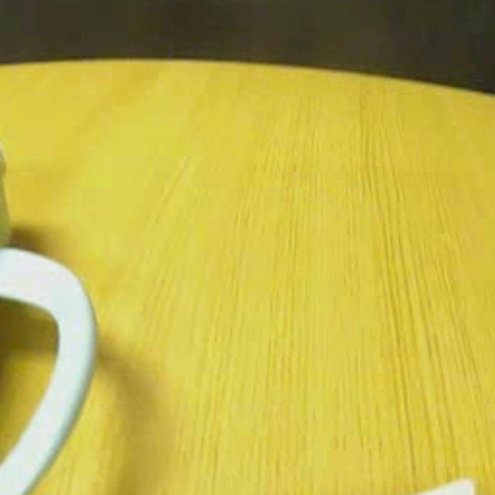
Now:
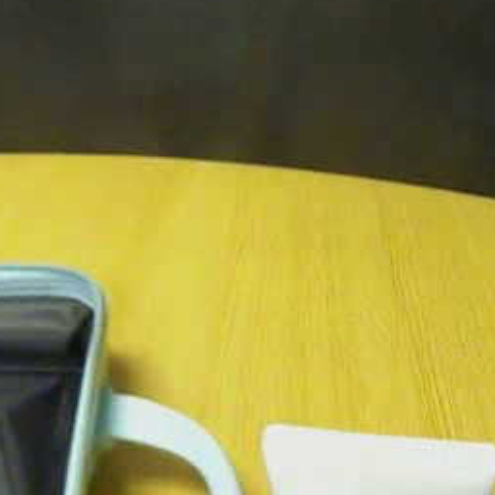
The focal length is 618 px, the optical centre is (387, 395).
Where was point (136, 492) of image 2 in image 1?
[18, 364]
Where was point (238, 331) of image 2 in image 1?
[174, 206]
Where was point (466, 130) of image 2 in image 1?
[461, 25]
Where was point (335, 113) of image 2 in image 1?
[316, 7]
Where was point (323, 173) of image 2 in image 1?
[306, 72]
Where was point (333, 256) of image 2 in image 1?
[300, 139]
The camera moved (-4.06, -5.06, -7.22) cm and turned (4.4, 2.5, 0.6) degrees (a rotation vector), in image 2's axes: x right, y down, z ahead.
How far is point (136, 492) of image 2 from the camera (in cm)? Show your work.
Same point in image 1: (18, 364)
Lens distortion: too large to triangulate
Depth by eye ≈ 30.0 cm
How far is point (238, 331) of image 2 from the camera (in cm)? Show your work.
Same point in image 1: (174, 206)
Lens distortion: too large to triangulate
Depth by eye ≈ 41.4 cm
